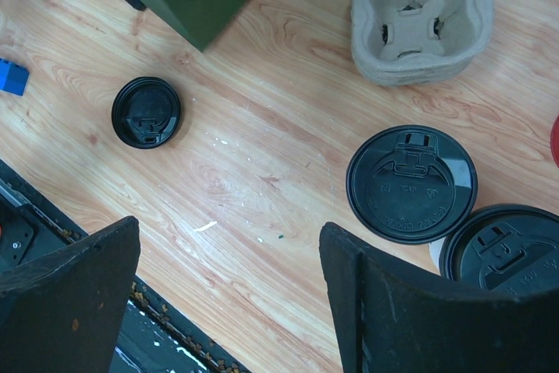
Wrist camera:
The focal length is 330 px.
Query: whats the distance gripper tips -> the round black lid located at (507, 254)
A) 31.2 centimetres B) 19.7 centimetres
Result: B)
